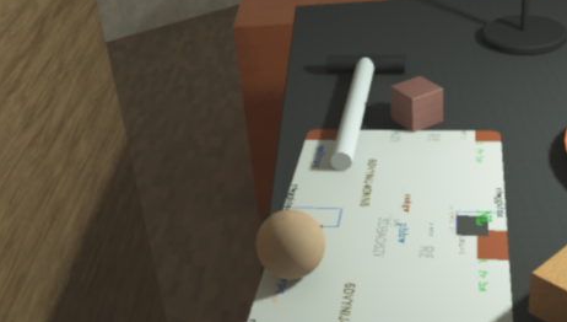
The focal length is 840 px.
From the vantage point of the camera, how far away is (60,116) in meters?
1.277

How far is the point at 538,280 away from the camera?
28.36 inches

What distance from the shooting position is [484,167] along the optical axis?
37.59 inches

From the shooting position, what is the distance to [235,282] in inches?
87.52

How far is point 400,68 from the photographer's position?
1.167m

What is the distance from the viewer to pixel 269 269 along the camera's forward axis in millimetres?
797

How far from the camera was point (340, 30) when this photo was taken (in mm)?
1337

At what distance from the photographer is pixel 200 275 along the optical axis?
2259 millimetres

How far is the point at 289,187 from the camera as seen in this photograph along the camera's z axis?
95.9 centimetres
